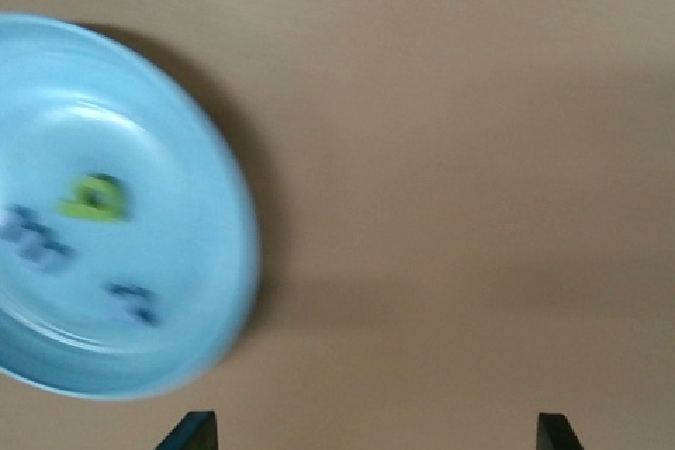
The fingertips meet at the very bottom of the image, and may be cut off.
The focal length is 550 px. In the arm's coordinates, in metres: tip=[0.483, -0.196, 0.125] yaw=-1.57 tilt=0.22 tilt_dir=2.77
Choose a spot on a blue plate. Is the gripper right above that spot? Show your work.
Blue plate: pixel (107, 239)
Going straight down, the gripper lands at: (411, 281)
Gap right in the image ≈ -0.164 m
Gap up in the image ≈ 0.024 m
Image right, in the arm's axes = (cos(yaw), sin(yaw)) = (cos(-1.57), sin(-1.57)) = (0.001, -1.000)
Image up, in the arm's axes = (-sin(yaw), cos(yaw)) = (1.000, 0.001)
Move = gap right × image right + gap up × image up = -0.164 × (0.001, -1.000) + 0.024 × (1.000, 0.001) = (0.024, 0.164) m
New position = tip + move = (0.483, -0.196) + (0.024, 0.164) = (0.507, -0.032) m
Distance to move = √(0.024² + 0.164²) = 0.166 m
Lined up (within 0.02 m)? 0.166 ≥ 0.02, so no
